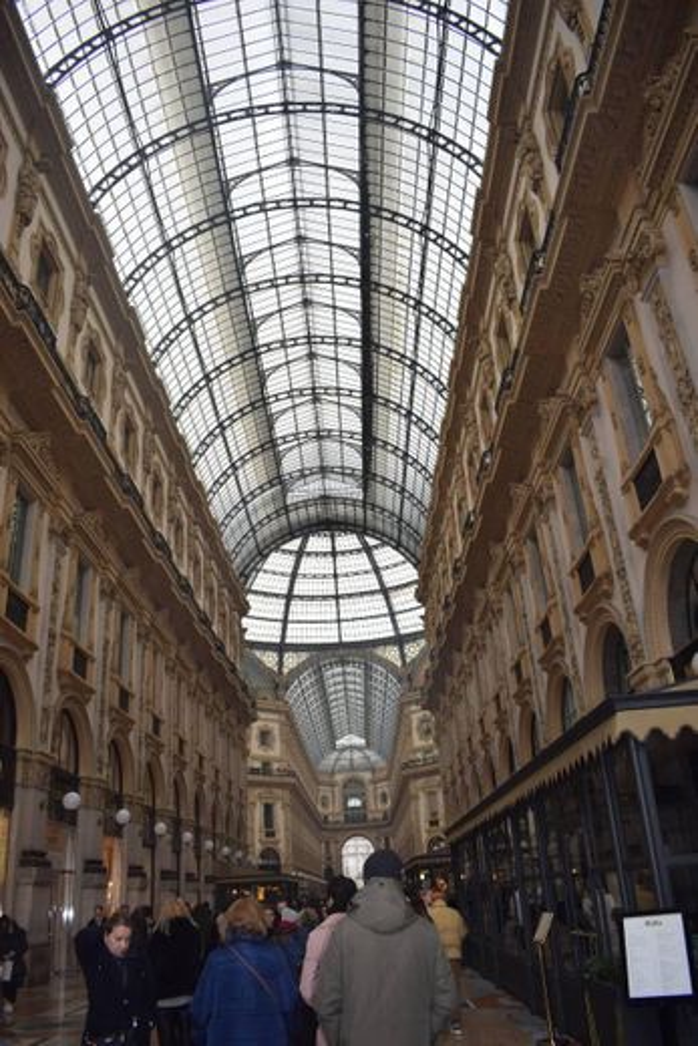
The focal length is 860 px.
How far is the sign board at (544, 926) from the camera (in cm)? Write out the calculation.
Endpoints: (549, 911), (538, 945)
True size: about 37.8 cm
Size in the image = sqrt((549 - 538)^2 + (945 - 911)^2) = 36 px
Distance = focal length * true size / size in the image = 860 * 37.8 / 36 = 903.0 cm
